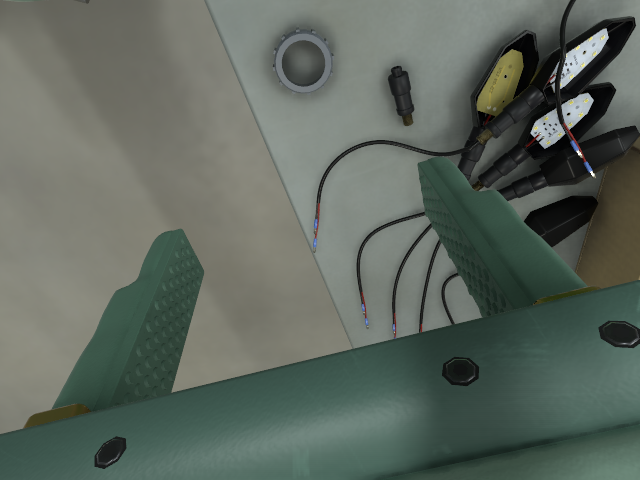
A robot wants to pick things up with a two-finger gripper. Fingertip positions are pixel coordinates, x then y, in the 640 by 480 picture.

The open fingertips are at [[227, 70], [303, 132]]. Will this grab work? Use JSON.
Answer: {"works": false, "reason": "misses"}

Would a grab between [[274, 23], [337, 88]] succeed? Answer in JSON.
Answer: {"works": true}

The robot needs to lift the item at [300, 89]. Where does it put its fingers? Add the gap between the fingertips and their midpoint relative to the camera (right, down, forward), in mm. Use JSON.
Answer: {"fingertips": [[262, 66], [344, 54]], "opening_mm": 74, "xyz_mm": [-15, -160, 390]}

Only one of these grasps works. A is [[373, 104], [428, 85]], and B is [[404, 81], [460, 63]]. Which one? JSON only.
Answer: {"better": "A", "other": "finger_hits_object"}

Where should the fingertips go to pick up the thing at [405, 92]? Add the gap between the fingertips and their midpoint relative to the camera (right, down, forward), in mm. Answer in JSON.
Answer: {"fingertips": [[379, 102], [421, 89]], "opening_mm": 41, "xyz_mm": [76, -136, 412]}

